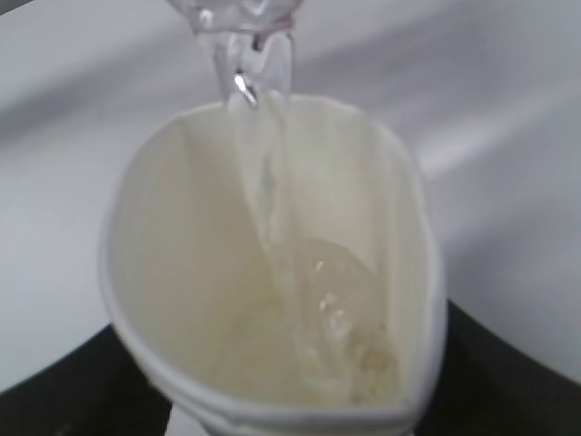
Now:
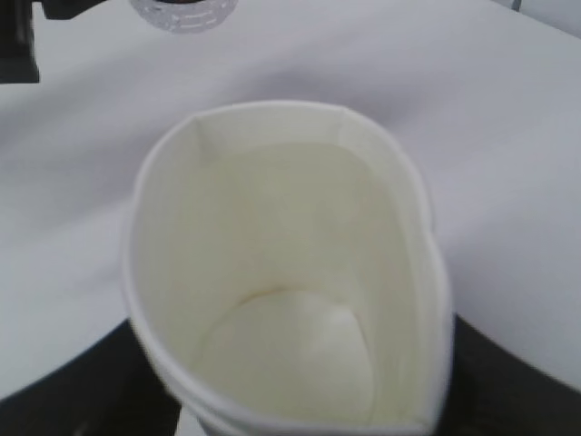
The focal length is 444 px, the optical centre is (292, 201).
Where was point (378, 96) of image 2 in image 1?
[491, 43]
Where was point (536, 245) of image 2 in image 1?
out of view
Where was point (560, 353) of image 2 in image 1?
out of view
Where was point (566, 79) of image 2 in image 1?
out of view
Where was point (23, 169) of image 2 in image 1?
[129, 120]
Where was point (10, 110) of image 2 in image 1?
[114, 65]
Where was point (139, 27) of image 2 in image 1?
out of view
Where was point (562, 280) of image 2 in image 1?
out of view
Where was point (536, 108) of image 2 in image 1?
out of view
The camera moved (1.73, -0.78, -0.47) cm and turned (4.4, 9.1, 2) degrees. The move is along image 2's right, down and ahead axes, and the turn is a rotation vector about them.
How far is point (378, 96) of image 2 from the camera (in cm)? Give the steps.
In image 1: (491, 43)
Lens distortion: small
With the camera's turn undone = (491, 43) rotated by (-4.4, -9.1, -2) degrees = (403, 83)
Parallax in x = 403 - 378 = 25 px
Pixels from centre = 403 - 292 = 111 px
Depth = (focal length * move right - pixels from centre * move ahead) / parallax = (444 * 1.73 - 111 * (-0.47)) / 25 = (768.12 - (-52.17)) / 25 = 820.29 / 25 = 32.8 cm
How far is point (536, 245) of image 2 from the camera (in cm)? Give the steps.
In image 1: out of view, so can't triangulate
Estimated depth ≈ 22.9 cm
